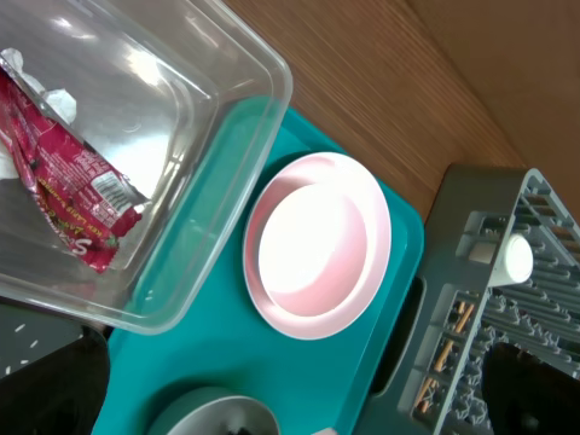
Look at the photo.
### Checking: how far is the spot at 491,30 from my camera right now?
0.439 m

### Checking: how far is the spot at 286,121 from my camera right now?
0.365 m

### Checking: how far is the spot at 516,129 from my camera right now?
0.579 m

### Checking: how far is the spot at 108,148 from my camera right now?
0.289 m

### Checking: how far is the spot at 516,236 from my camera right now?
0.452 m

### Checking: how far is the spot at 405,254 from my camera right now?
0.486 m

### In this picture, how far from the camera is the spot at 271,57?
0.246 m

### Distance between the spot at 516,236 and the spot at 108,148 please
0.437 m

